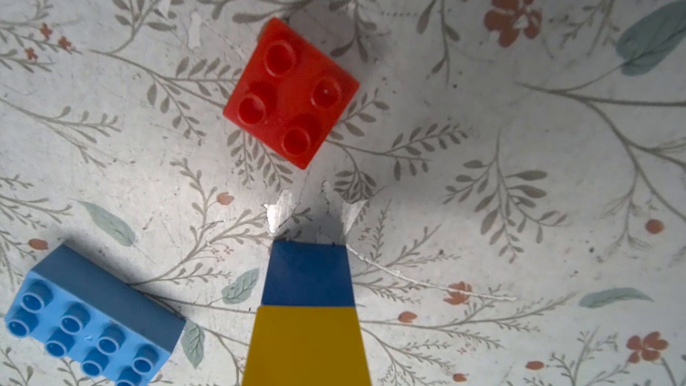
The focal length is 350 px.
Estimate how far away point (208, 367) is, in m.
0.178
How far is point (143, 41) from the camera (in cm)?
11.9
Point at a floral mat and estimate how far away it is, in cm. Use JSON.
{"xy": [581, 121], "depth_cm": 12.7}
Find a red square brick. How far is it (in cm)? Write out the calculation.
Pixel: (290, 91)
Opposite edges: (257, 139), (317, 49)
Span in the image = sqrt((317 - 257)**2 + (139 - 49)**2) = 108 px
True span ~ 3.1 cm
Distance = focal length * true span / span in the image = 350 * 3.1 / 108 = 10.0 cm
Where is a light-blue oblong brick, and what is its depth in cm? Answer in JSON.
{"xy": [92, 320], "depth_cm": 14.3}
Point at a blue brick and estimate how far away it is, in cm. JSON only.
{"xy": [307, 273], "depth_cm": 12.8}
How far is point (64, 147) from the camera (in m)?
0.135
